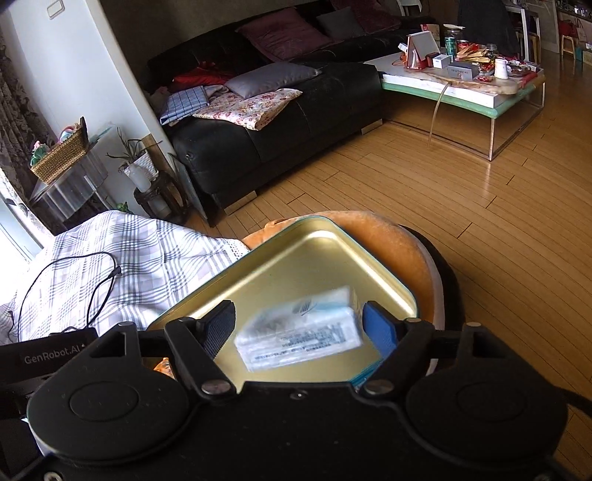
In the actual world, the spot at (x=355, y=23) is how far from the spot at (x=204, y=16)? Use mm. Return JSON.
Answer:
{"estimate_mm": 1372}
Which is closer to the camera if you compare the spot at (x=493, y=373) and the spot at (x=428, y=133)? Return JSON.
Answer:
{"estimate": "spot at (x=493, y=373)"}
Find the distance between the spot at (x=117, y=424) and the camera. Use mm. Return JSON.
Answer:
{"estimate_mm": 38}
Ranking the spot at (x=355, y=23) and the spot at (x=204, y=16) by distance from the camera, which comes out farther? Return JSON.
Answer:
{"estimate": "spot at (x=355, y=23)"}
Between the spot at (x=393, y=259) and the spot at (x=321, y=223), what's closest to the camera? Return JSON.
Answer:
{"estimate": "spot at (x=393, y=259)"}
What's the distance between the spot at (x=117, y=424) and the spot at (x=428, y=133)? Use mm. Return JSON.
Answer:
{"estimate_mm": 1418}
